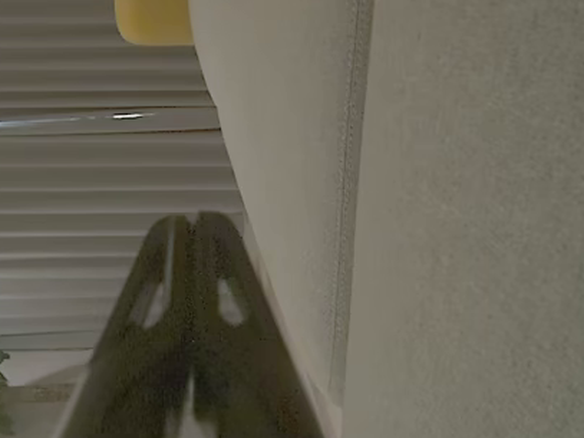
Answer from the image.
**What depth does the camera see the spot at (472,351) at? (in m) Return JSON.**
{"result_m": 0.27}

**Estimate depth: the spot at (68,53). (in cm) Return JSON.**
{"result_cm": 361}

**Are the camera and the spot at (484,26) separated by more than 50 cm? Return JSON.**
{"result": false}

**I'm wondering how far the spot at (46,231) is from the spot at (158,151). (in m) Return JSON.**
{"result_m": 0.82}

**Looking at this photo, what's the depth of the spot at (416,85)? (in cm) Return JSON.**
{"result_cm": 32}

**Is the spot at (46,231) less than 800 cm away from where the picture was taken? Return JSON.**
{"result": true}

